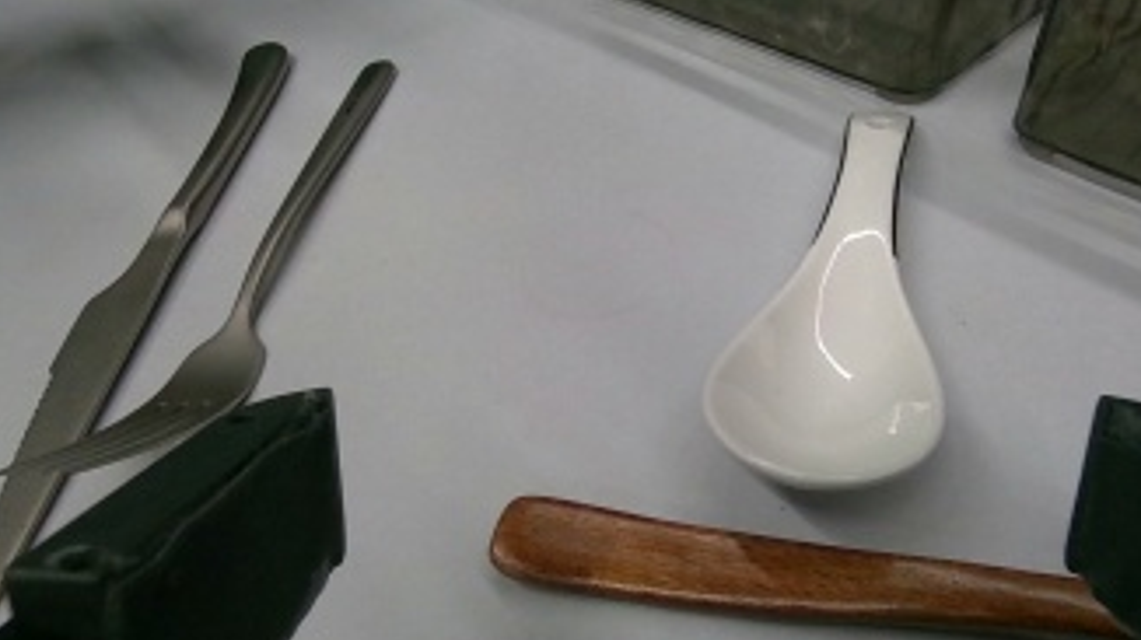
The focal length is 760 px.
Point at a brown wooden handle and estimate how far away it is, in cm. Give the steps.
Pixel: (568, 543)
Endpoints: (806, 618), (817, 546)
Span in the image = √((817 − 806)² + (618 − 546)²) = 73 px
Real span ≈ 1.2 cm
Distance = focal length × real span ÷ span in the image = 760 × 1.2 ÷ 73 = 12.5 cm
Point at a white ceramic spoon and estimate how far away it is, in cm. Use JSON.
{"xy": [824, 410], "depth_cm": 14.1}
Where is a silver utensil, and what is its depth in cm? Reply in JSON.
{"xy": [215, 375], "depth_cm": 18.3}
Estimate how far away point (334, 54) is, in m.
0.292
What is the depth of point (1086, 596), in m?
0.117
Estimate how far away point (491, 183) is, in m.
0.221
